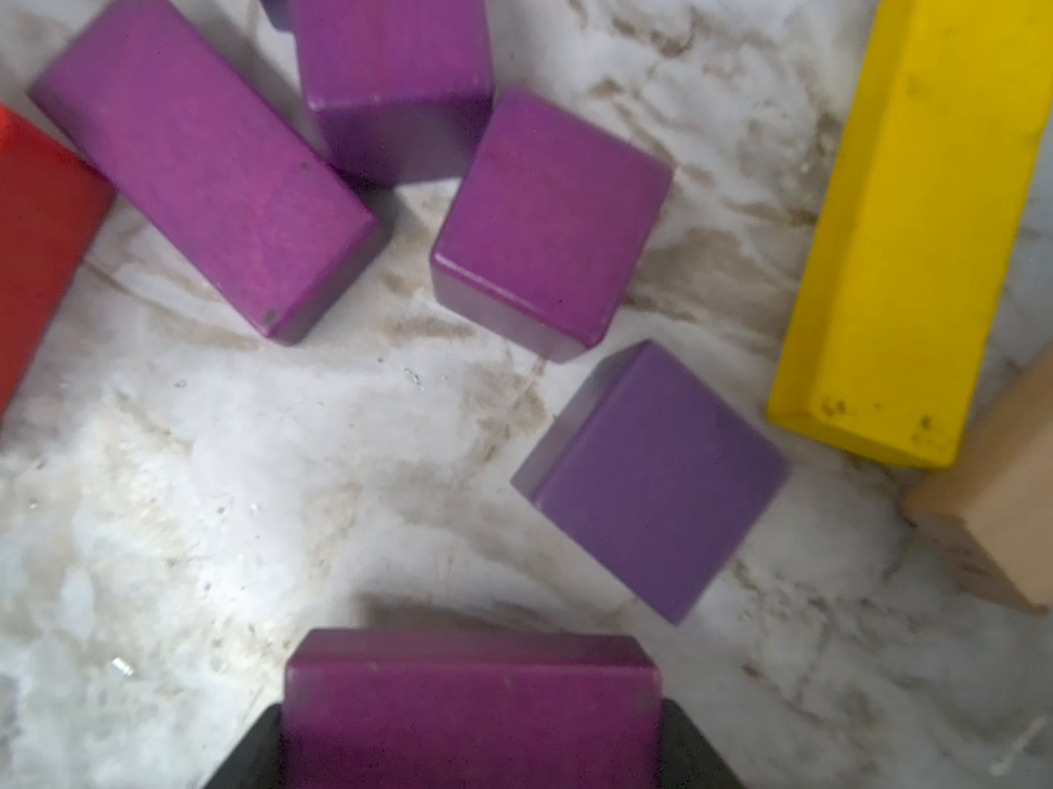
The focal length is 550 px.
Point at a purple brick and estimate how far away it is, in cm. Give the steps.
Position in the image: (458, 742)
Endpoints: (284, 740), (657, 747)
Span in pixels = sqrt((657 - 284)^2 + (747 - 740)^2) = 373 px
True span: about 5.8 cm
Distance from the camera = focal length * true span / span in pixels = 550 * 5.8 / 373 = 8.6 cm
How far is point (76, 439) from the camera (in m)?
0.108
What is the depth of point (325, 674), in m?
0.084
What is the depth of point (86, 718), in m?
0.108
